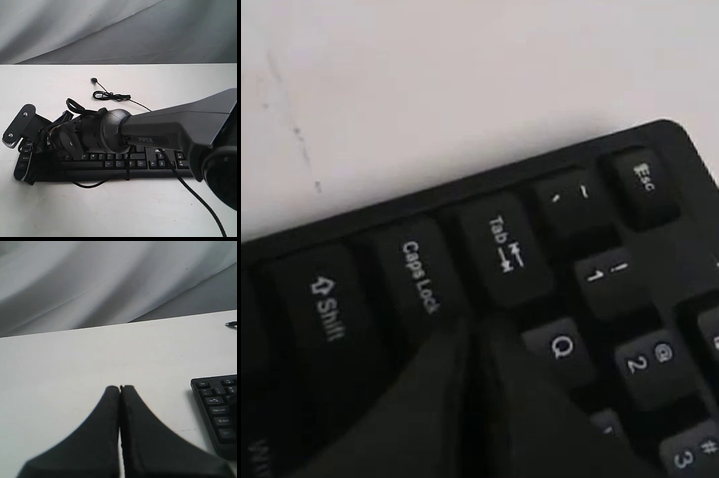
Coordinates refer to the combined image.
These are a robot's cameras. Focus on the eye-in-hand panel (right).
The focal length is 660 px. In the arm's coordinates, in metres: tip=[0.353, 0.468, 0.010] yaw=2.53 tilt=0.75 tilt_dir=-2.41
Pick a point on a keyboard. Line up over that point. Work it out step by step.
Keyboard: pixel (323, 309)
Spot straight below the gripper: (443, 410)
Gap right in the picture ≈ -0.028 m
Gap up in the picture ≈ 0.015 m
Picture right, in the arm's axes = (cos(yaw), sin(yaw)) = (cos(2.53), sin(2.53)) = (-0.819, 0.574)
Picture up, in the arm's axes = (-sin(yaw), cos(yaw)) = (-0.574, -0.819)
Move = gap right × picture right + gap up × picture up = -0.028 × (-0.819, 0.574) + 0.015 × (-0.574, -0.819) = (0.014, -0.028) m
Target = tip + move = (0.353, 0.468) + (0.014, -0.028) = (0.367, 0.440) m
Distance to move = √(0.014² + (-0.028)²) = 0.031 m
Lined up before the move (within 0.02 m)? 0.031 ≥ 0.02, so no
